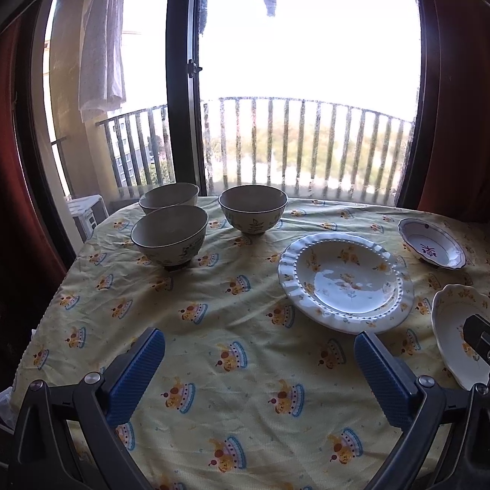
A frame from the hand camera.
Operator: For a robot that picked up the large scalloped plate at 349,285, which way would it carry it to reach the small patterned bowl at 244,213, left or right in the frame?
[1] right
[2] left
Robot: 2
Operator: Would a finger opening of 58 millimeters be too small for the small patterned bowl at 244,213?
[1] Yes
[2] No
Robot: 1
